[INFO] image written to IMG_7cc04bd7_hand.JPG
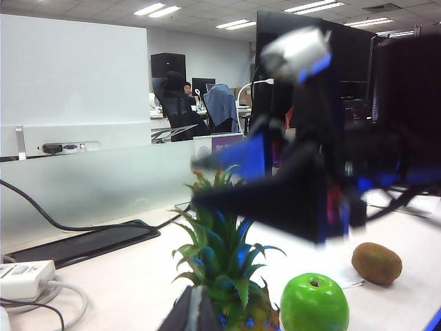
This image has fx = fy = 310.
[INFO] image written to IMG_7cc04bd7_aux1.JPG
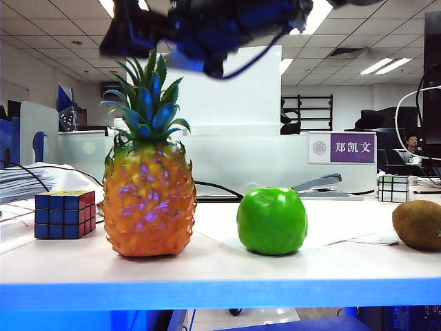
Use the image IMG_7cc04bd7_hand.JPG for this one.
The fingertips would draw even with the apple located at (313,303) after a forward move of 16 cm.
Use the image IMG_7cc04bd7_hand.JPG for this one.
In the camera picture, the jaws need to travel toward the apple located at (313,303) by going down.
